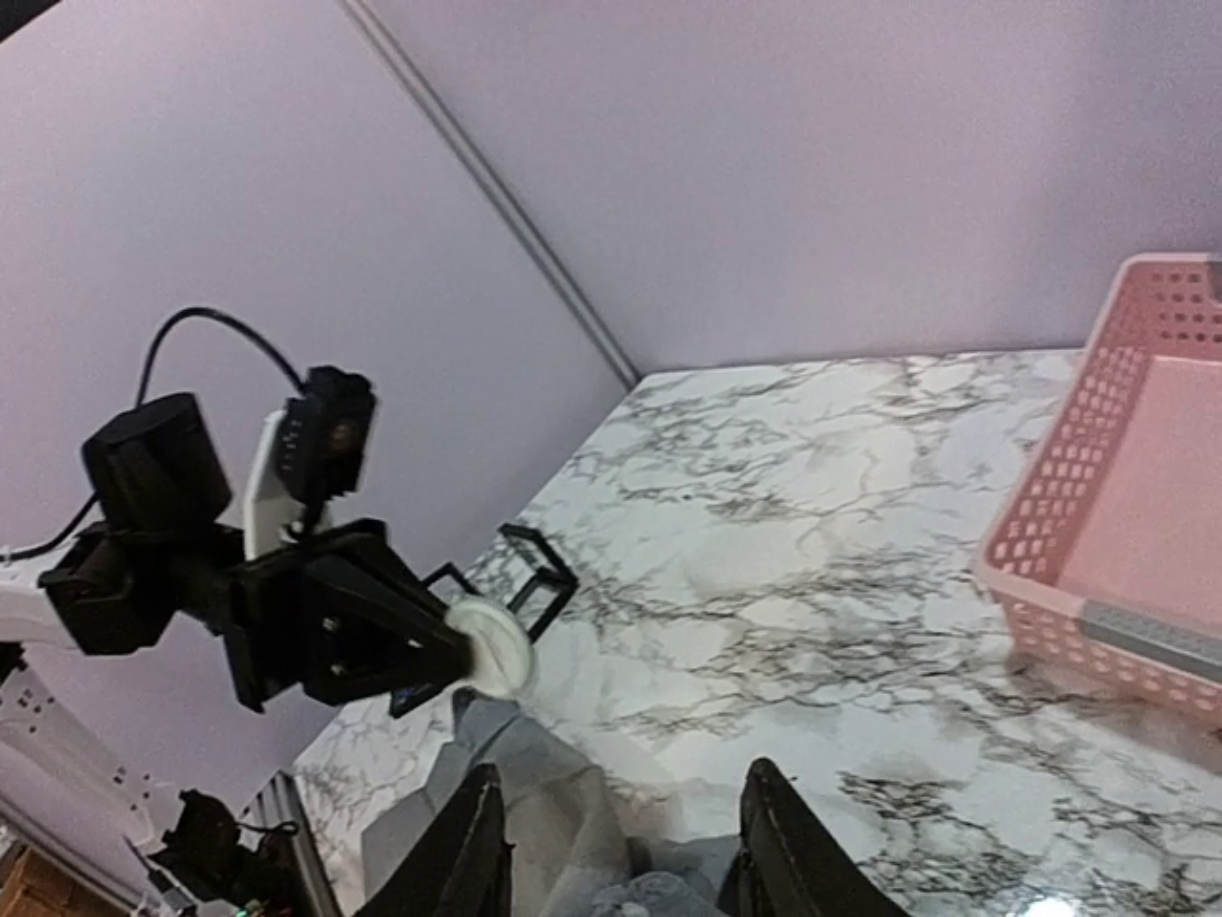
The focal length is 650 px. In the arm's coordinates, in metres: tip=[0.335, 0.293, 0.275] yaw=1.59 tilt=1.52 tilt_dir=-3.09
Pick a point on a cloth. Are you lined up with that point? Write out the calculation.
Cloth: at (545, 805)
Spot straight below the gripper: below the picture
Offset right in the picture ≈ -0.176 m
Offset up in the picture ≈ 0.152 m
Picture right, in the arm's axes = (cos(yaw), sin(yaw)) = (cos(1.59), sin(1.59)) = (-0.019, 1.000)
Picture up, in the arm's axes = (-sin(yaw), cos(yaw)) = (-1.000, -0.019)
Move = offset right · picture right + offset up · picture up = -0.176 · (-0.019, 1.000) + 0.152 · (-1.000, -0.019) = (-0.149, -0.179) m
Target = tip + move = (0.335, 0.293) + (-0.149, -0.179) = (0.186, 0.114) m
Distance to move = √((-0.149)² + (-0.179)²) = 0.233 m
Lined up (within 0.02 m)? 0.233 ≥ 0.02, so no
